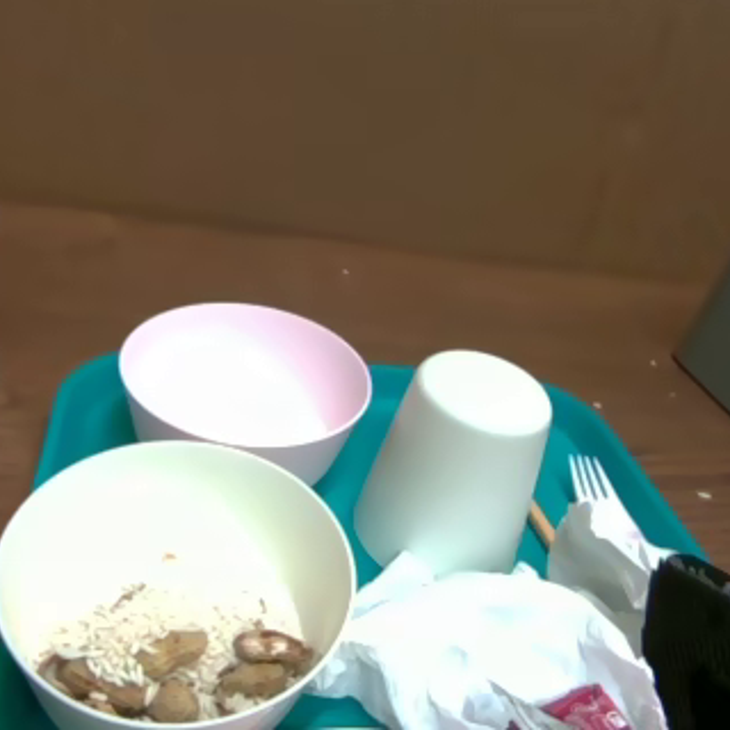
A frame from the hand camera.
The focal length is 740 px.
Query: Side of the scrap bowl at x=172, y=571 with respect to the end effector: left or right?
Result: left
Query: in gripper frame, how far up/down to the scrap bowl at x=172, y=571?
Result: down by 5.4 in
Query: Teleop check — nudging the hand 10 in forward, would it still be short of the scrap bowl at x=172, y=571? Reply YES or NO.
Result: NO
